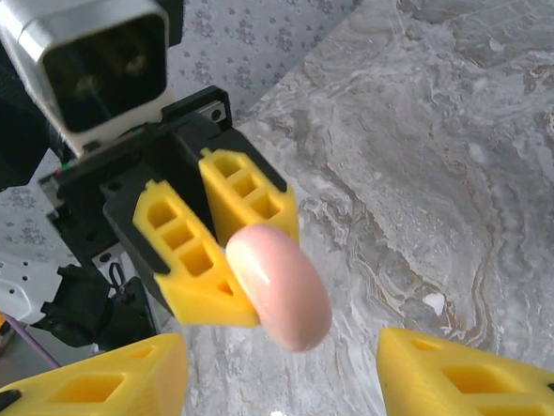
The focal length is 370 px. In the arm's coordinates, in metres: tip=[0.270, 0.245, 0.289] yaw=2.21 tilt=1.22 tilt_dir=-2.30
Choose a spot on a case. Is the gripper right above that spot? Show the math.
Case: pixel (278, 285)
Going straight down, the gripper lands: below the image
Offset right in the image ≈ -0.005 m
Offset up in the image ≈ 0.023 m
Image right, in the arm's axes = (cos(yaw), sin(yaw)) = (cos(2.21), sin(2.21)) = (-0.597, 0.803)
Image up, in the arm's axes = (-sin(yaw), cos(yaw)) = (-0.803, -0.597)
Move = offset right * image right + offset up * image up = -0.005 * (-0.597, 0.803) + 0.023 * (-0.803, -0.597) = (-0.015, -0.018) m
Target = tip + move = (0.270, 0.245) + (-0.015, -0.018) = (0.255, 0.227) m
Length of the move = sqrt((-0.015)^2 + (-0.018)^2) = 0.023 m
Lined up (within 0.02 m)? 0.023 >= 0.02, so no
